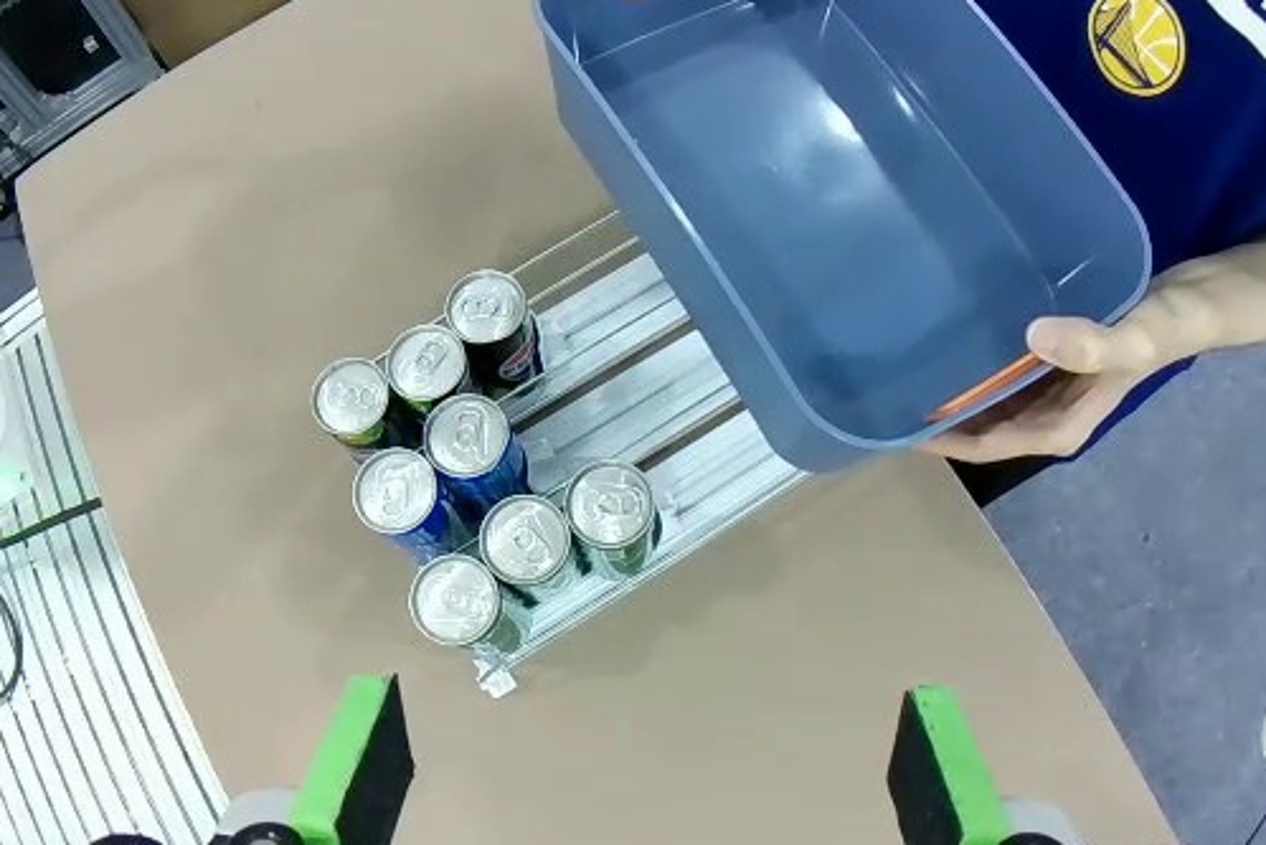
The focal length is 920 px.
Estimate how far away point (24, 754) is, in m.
0.745
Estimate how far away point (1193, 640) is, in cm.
149.3
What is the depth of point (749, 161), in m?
0.464
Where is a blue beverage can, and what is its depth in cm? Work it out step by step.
Pixel: (473, 445)
Edge pixels: (440, 474), (512, 430)
Size in pixels = sqrt((512 - 440)^2 + (474 - 430)^2) = 84 px
True size: about 4.9 cm
Depth = focal length * true size / size in pixels = 920 * 4.9 / 84 = 53.7 cm
